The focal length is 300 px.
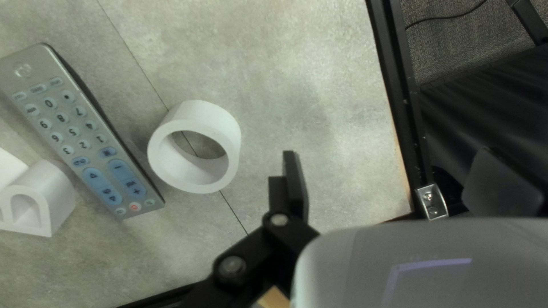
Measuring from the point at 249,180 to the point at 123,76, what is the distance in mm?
133

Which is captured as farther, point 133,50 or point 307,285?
point 133,50

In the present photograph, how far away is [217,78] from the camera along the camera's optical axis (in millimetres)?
235

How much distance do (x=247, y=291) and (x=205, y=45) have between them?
181 mm

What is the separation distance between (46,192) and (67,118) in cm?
6.8

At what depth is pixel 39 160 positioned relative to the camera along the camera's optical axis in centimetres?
26.6

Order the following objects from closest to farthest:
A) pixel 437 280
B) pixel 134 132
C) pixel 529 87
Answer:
pixel 437 280 → pixel 134 132 → pixel 529 87

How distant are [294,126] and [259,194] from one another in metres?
0.077

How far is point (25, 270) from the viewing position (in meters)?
0.333

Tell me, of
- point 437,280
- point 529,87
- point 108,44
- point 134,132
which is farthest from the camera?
point 529,87

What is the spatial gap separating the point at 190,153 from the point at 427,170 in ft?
0.709

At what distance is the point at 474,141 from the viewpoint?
745mm

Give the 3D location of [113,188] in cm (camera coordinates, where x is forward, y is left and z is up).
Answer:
(25.7, 13.2, -2.5)

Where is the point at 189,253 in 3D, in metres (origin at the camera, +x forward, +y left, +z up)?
(0.328, 0.088, -0.101)

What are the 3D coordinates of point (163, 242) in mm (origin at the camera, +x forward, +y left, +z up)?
(319, 112, -87)

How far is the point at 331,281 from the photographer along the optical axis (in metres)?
0.073

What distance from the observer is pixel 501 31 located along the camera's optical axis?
1042 millimetres

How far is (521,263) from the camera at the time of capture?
0.240 ft

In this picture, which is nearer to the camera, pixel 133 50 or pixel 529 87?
pixel 133 50

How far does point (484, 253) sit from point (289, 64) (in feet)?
0.612

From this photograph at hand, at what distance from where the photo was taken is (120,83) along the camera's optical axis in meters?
0.235

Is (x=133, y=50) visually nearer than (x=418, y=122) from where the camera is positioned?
Yes

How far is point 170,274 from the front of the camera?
0.344 metres
